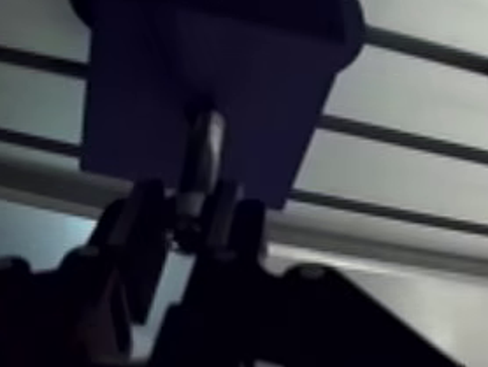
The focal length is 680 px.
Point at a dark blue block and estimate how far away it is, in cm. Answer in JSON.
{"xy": [223, 11], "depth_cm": 19.1}
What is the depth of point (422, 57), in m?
0.284
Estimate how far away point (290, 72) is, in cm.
20.2
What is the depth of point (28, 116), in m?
0.301
